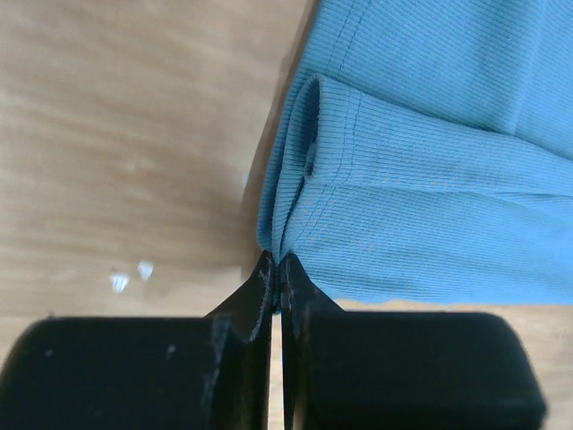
How far does the surface at (476, 125) lie from the point of view of this shot (cm)? Answer: 16.1 cm
What's the 3D distance the surface at (95, 222) to the surface at (556, 191) (cm)? Answer: 22.1 cm
What depth would a depth sensor at the camera report for the surface at (560, 187) (cm)? Answer: 18.6 cm
How much extra distance from the camera does the surface at (546, 392) have compared with the surface at (170, 158) (cm)? Answer: 21.6 cm
Report the depth value at the surface at (95, 222). (in cm) Answer: 12.0 cm
How far would I have to move to get from the surface at (170, 158) to the surface at (560, 187) in a straight line (cm)? Answer: 19.8 cm
